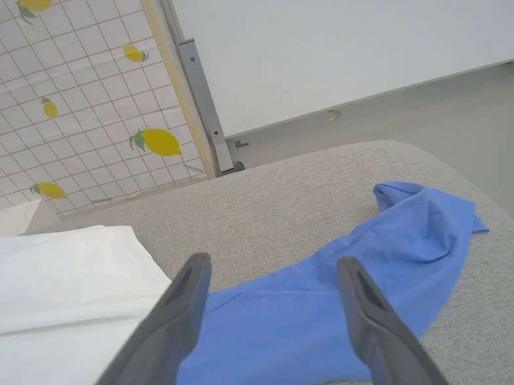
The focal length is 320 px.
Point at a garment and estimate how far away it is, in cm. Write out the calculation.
Position in the image: (272, 350)
Endpoints: (290, 266), (364, 379)
Size in pixels = √((364 - 290)² + (379 - 266)²) = 135 px
Real size ≈ 10.0 cm
Distance = focal length × real size / size in pixels = 320 × 10.0 / 135 = 23.7 cm
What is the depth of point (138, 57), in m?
0.70
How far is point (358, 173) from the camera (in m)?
0.37
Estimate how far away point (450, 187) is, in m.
0.35
